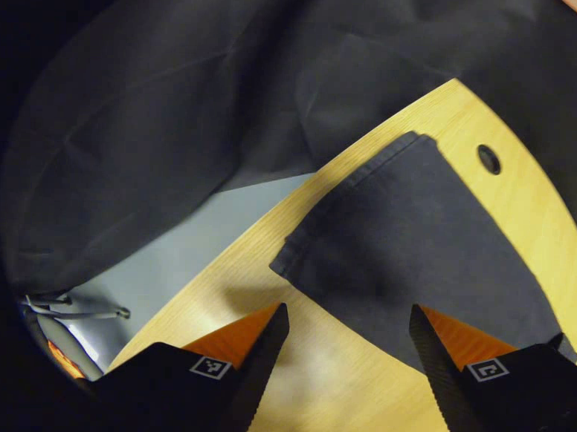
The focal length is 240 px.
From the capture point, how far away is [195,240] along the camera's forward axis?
38.14 inches

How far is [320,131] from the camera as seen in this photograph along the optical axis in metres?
0.610

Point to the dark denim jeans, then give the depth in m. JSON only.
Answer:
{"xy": [410, 250], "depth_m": 0.231}

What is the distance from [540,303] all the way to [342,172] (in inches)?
16.49

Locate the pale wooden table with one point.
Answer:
(337, 399)

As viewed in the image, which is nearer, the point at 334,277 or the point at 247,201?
the point at 334,277

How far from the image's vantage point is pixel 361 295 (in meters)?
0.227

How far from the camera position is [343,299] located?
0.746ft

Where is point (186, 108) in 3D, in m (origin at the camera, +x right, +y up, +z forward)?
(-0.210, 0.225, 0.384)

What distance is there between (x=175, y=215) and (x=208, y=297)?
0.695 m

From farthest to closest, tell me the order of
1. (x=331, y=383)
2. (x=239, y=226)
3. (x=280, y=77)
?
(x=239, y=226) > (x=280, y=77) > (x=331, y=383)

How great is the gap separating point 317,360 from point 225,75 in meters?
0.504

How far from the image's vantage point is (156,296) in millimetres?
962

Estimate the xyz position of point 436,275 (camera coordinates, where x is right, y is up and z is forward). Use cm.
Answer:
(16.3, -7.9, 22.3)

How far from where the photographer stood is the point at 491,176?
251 millimetres

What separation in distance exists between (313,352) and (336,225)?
0.522ft

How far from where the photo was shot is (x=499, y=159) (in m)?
0.259

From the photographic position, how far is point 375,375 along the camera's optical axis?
20.4cm

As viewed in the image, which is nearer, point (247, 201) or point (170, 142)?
point (170, 142)
